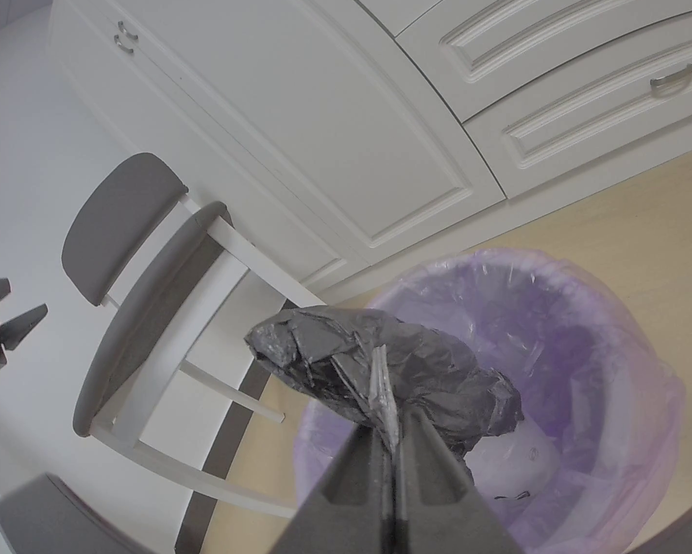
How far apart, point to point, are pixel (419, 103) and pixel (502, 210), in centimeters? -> 27.7 cm
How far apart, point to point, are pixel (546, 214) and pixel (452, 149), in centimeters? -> 25.0 cm
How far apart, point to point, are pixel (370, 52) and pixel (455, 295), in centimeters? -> 41.5 cm
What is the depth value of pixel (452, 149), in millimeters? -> 407 mm
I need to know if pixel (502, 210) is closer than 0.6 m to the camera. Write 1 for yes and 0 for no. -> 1
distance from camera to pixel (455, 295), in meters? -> 0.201 m
